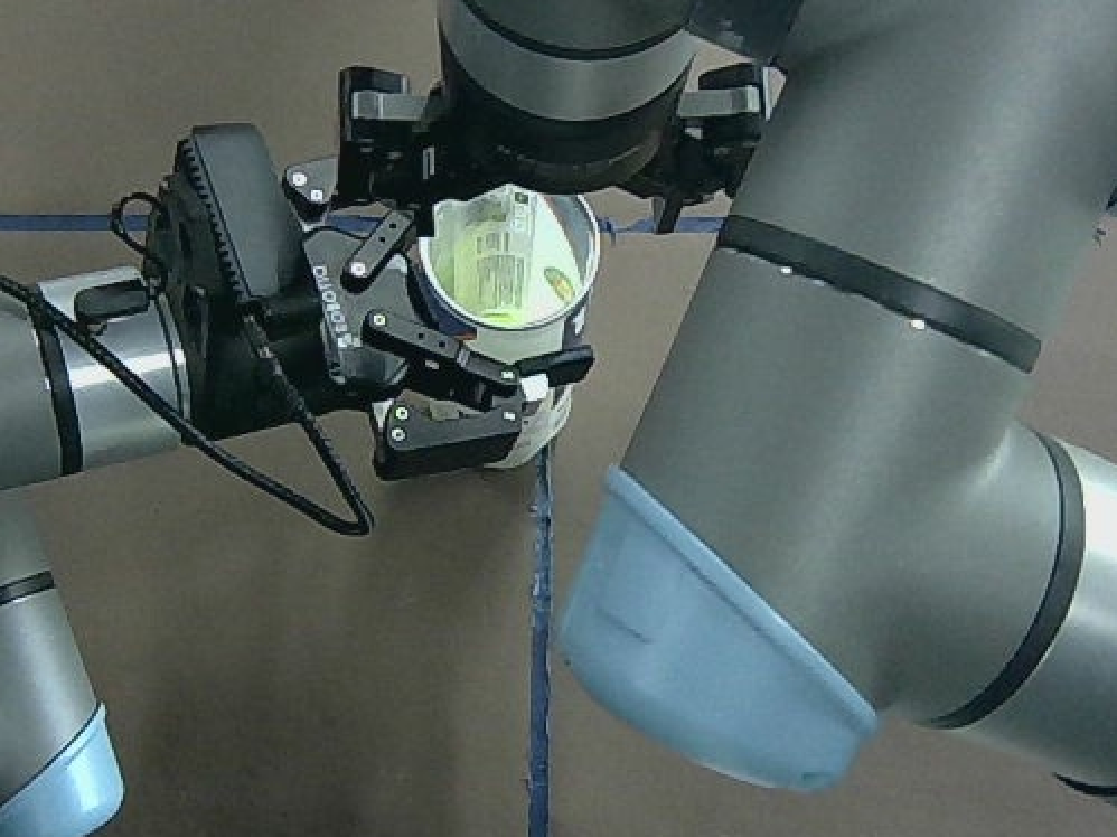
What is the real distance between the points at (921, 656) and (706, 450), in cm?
6.5
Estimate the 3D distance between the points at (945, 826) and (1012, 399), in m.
0.504
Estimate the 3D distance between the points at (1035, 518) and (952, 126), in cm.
8.6
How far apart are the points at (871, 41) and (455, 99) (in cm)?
17.8
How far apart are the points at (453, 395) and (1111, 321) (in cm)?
42.0
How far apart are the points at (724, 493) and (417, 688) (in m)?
0.509
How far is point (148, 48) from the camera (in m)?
0.937
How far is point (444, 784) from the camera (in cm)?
78.7
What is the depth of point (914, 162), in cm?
31.2
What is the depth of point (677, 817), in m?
0.783
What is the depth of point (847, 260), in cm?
31.6
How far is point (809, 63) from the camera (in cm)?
33.4
